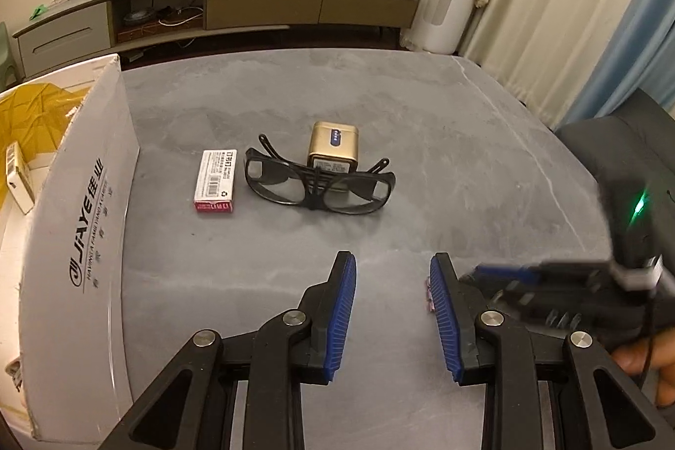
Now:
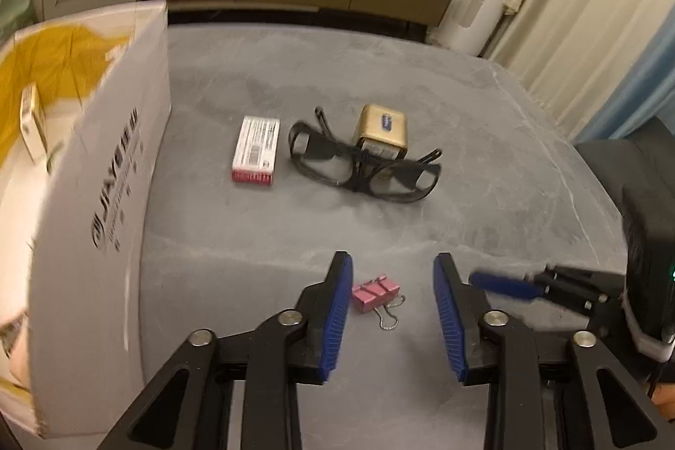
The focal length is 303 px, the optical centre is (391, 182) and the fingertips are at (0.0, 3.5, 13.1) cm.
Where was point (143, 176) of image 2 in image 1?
[115, 217]
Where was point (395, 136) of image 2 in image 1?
[345, 150]
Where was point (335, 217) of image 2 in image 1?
[295, 236]
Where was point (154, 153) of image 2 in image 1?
[126, 194]
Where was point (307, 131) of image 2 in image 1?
[258, 157]
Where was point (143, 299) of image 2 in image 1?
[126, 330]
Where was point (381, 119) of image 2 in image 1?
[330, 135]
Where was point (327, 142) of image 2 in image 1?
[279, 165]
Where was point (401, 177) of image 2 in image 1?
[357, 190]
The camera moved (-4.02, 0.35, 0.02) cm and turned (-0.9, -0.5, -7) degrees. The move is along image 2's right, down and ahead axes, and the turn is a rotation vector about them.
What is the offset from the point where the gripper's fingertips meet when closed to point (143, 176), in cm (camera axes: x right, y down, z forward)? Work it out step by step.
Same point in image 1: (115, 217)
Lens distortion: too large to triangulate
Depth by eye ≈ 18.0 cm
Right of the camera ≈ -19.7 cm
Down from the camera ≈ -0.4 cm
Offset = (right, down, depth) − fingertips = (-19.7, -0.4, 18.0) − (0.0, 3.5, 13.1) = (-19.7, -3.9, 4.9) cm
Would closing now pinch that exact spot? no
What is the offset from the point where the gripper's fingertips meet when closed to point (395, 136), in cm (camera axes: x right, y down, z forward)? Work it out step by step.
Same point in image 1: (345, 150)
Lens distortion: small
Without the rotation = (345, 150) rotated by (0.9, 0.5, 7) degrees = (352, 140)
Parallax in x = 352 − 395 = -43 px
Pixels from centre = 352 − 391 = -39 px
Depth = (focal length × move right − pixels from centre × move ahead) ÷ parallax = (303 × (-4.02) − (-39) × 0.02) ÷ (-43) = (-1218.06 − (-0.78)) ÷ (-43) = -1217.28 ÷ (-43) = 28.3 cm
Right of the camera = (x − centre x) × depth ÷ focal length = (395 − 391) × 28.3 ÷ 303 = 0.4 cm
Down from the camera = (y − centre y) × depth ÷ focal length = (136 − 182) × 28.3 ÷ 303 = -4.3 cm
Offset = (right, down, depth) − fingertips = (0.4, -4.3, 28.3) − (0.0, 3.5, 13.1) = (0.4, -7.8, 15.2) cm
Would closing now pinch that exact spot? no
